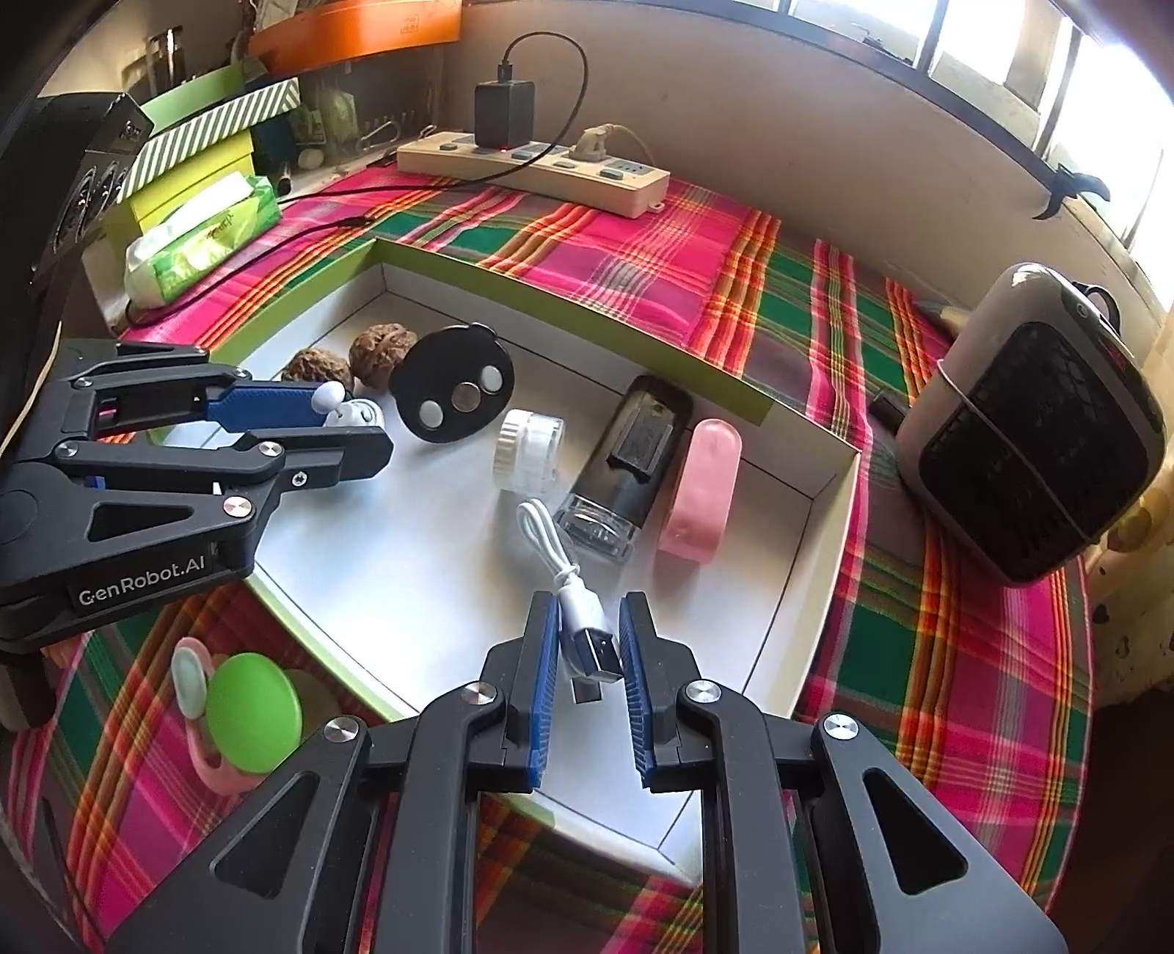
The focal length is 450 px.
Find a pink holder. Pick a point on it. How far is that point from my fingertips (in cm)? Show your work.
Where the fingertips would meet: pixel (587, 616), depth ≈ 12.9 cm
Pink holder: pixel (698, 511), depth ≈ 13.4 cm
Forward = object depth − fingertip depth = 13.4 − 12.9 = 0.5 cm
Right of the fingertips ≈ 3.4 cm
Down from the fingertips ≈ -3.1 cm
Total distance = √(forward² + right² + down²) = √(0.5² + 3.4² + (-3.1)²) = 4.6 cm
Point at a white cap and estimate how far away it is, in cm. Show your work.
Pixel: (527, 439)
Edge pixels: (519, 493), (535, 413)
Apparent span = √((535 − 519)² + (493 − 413)²) = 82 px
Real span ≈ 2.6 cm
Distance = focal length × real span ÷ apparent span = 450 × 2.6 ÷ 82 = 14.3 cm
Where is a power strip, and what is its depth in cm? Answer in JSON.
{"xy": [621, 187], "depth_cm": 27.1}
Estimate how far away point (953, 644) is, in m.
0.139
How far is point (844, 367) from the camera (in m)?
0.226
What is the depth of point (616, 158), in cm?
30.8
